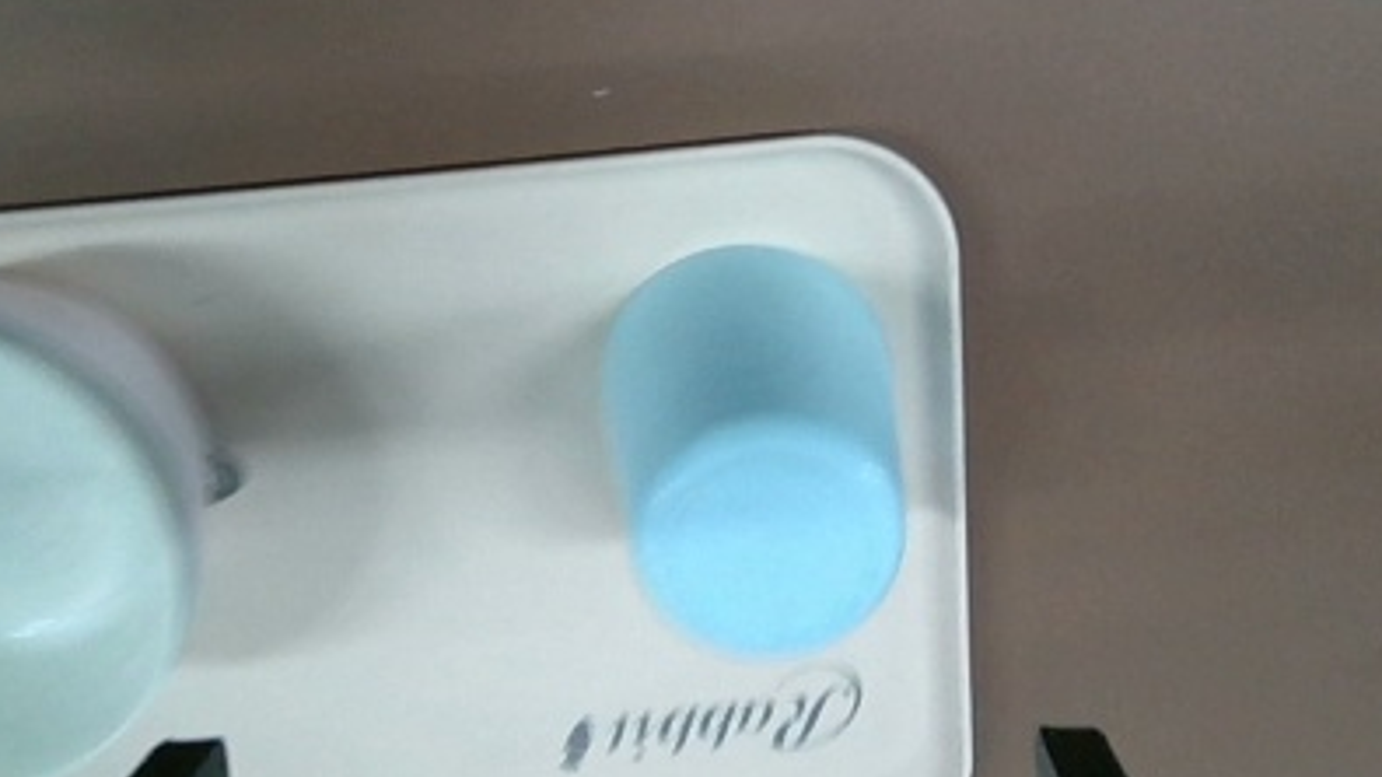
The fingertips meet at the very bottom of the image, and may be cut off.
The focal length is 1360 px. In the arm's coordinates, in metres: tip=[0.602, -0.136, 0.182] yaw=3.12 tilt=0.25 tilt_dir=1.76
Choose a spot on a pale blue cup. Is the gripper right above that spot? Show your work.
Pale blue cup: pixel (788, 439)
Going straight down, the gripper lands at: (642, 247)
Offset right in the picture ≈ 0.027 m
Offset up in the picture ≈ -0.004 m
Picture right, in the arm's axes = (cos(yaw), sin(yaw)) = (cos(3.12), sin(3.12)) = (-1.000, 0.022)
Picture up, in the arm's axes = (-sin(yaw), cos(yaw)) = (-0.022, -1.000)
Move = offset right × picture right + offset up × picture up = 0.027 × (-1.000, 0.022) + (-0.004) × (-0.022, -1.000) = (-0.027, 0.005) m
Target = tip + move = (0.602, -0.136) + (-0.027, 0.005) = (0.575, -0.131) m
Distance to move = √((-0.027)² + 0.005²) = 0.027 m
Lined up (within 0.02 m)? 0.027 ≥ 0.02, so no
